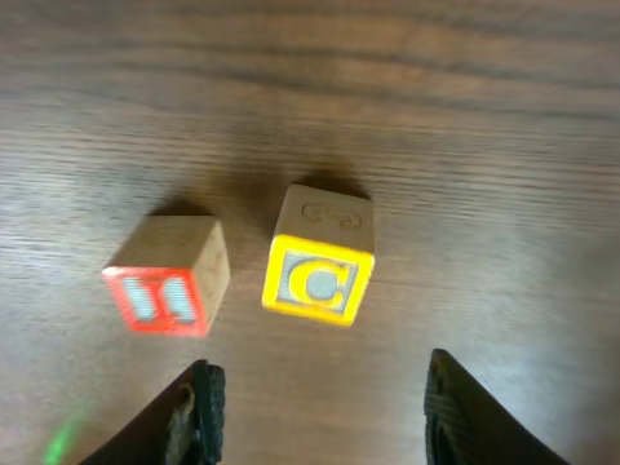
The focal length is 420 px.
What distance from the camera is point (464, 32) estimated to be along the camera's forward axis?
0.11 meters

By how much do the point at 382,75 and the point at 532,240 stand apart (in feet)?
0.25

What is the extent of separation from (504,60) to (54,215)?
0.16m

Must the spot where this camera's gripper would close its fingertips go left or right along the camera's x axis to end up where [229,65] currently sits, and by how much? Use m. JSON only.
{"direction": "left", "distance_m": 0.022}

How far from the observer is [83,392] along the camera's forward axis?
0.23 metres

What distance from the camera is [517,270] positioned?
150 mm

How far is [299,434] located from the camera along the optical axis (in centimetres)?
23.4

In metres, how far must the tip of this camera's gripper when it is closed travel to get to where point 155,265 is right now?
0.06

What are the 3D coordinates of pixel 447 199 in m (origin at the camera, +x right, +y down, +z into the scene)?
(0.045, -0.011, 0.137)

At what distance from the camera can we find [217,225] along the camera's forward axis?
0.494 ft

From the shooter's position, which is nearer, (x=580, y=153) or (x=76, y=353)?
(x=580, y=153)

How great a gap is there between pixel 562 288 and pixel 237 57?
0.14 metres

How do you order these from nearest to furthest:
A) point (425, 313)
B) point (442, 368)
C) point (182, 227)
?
point (442, 368), point (182, 227), point (425, 313)

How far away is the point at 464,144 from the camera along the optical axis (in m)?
0.13

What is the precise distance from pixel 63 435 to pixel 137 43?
26.3 cm

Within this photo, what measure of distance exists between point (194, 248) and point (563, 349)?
0.498 feet

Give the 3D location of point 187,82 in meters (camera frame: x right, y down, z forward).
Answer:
(-0.036, -0.045, 0.125)

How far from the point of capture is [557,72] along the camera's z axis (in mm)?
111

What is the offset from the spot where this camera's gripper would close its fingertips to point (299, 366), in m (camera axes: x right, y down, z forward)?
(-0.004, 0.029, 0.102)

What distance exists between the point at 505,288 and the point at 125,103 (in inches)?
5.77

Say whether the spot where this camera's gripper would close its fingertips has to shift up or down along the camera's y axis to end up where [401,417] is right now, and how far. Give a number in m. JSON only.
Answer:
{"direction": "down", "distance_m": 0.060}

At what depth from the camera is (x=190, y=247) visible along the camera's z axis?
0.14 metres

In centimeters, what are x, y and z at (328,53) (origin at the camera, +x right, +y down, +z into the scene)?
(0.5, -4.9, 11.6)

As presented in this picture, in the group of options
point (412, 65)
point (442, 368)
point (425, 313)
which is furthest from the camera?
point (425, 313)

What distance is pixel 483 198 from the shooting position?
5.33 inches

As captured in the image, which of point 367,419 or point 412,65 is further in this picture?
point 367,419

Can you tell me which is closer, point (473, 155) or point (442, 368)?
point (442, 368)
